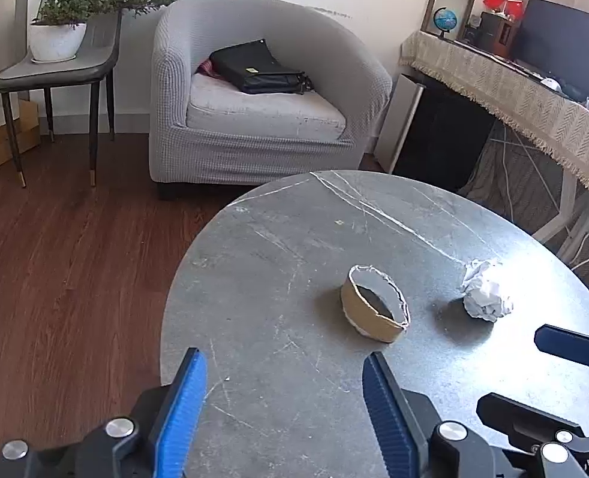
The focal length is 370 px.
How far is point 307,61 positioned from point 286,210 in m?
1.089

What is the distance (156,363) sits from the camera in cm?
71.9

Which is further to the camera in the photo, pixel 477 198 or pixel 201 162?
pixel 477 198

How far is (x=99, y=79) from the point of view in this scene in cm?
97.2

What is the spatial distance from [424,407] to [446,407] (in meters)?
0.144

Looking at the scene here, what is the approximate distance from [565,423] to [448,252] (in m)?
0.249

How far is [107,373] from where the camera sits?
66.8 centimetres

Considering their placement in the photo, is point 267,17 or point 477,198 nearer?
point 267,17

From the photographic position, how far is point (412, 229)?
0.359 metres

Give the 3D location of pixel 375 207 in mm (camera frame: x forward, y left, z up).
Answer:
(375, -83, 33)

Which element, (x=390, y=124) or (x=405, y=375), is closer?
(x=405, y=375)

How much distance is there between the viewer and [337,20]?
1397mm

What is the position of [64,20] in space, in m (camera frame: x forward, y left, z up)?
(0.821, 0.692, 0.690)

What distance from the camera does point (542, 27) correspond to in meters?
1.174

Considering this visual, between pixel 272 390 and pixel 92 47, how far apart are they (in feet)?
4.803

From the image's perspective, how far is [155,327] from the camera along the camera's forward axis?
789 millimetres

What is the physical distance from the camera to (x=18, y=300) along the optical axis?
0.732m

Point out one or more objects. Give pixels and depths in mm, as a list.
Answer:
- round table (287,239): 300 mm
